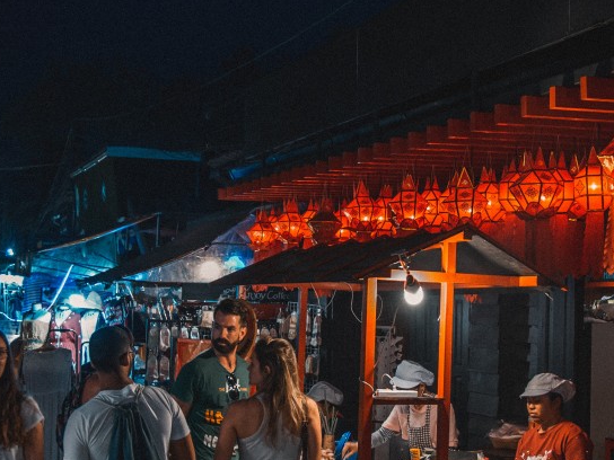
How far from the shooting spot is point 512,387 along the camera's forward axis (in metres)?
12.2

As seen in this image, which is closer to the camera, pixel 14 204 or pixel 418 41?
pixel 418 41

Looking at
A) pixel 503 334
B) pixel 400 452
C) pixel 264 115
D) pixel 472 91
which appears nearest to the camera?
pixel 400 452

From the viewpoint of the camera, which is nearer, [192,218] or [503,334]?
[503,334]

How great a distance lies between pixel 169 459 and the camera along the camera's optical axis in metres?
5.40

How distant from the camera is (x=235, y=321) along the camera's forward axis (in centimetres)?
682

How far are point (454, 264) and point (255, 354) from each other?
74.5 inches

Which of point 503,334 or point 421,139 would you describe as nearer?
point 421,139

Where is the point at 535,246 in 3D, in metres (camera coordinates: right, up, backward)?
(2.39, -0.17, -9.02)

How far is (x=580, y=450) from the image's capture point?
744 centimetres

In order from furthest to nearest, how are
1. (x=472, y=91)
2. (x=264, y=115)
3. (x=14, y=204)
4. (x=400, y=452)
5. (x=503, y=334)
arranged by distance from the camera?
1. (x=14, y=204)
2. (x=264, y=115)
3. (x=503, y=334)
4. (x=472, y=91)
5. (x=400, y=452)

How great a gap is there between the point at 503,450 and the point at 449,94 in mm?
4291

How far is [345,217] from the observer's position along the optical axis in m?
10.9

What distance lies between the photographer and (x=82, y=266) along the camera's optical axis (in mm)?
19303

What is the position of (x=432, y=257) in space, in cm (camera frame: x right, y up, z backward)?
(100, -22, -683)

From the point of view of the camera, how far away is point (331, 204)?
37.5ft

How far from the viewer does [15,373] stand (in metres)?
5.42

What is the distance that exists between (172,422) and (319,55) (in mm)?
9513

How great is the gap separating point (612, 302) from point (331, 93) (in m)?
5.38

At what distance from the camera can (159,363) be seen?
13.3 metres

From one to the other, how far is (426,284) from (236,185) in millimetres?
6505

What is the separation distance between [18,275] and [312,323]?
1670cm

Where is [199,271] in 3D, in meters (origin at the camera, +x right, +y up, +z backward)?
(-1.51, -0.59, -12.44)
